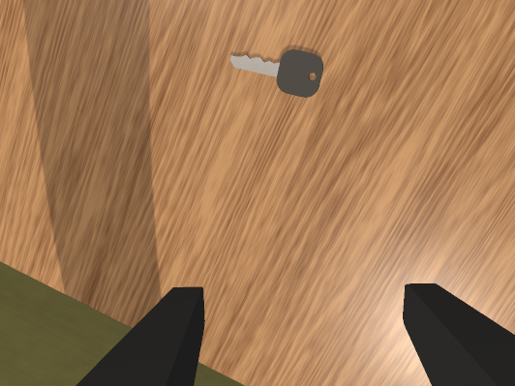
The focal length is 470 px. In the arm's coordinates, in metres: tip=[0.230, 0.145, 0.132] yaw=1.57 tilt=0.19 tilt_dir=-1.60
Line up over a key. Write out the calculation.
Key: pixel (287, 71)
Going straight down, the gripper lands at: (333, 176)
Error right in the picture ~ -0.026 m
Error up in the picture ~ 0.058 m
Picture right, in the arm's axes = (cos(yaw), sin(yaw)) = (cos(1.57), sin(1.57)) = (0.001, 1.000)
Picture up, in the arm's axes = (-sin(yaw), cos(yaw)) = (-1.000, 0.001)
Move = error right * picture right + error up * picture up = -0.026 * (0.001, 1.000) + 0.058 * (-1.000, 0.001) = (-0.058, -0.026) m
Target = tip + move = (0.230, 0.145) + (-0.058, -0.026) = (0.172, 0.119) m
Length of the move = sqrt((-0.058)**2 + (-0.026)**2) = 0.064 m
Lined up to begin with (within 0.02 m)? 0.064 >= 0.02, so no
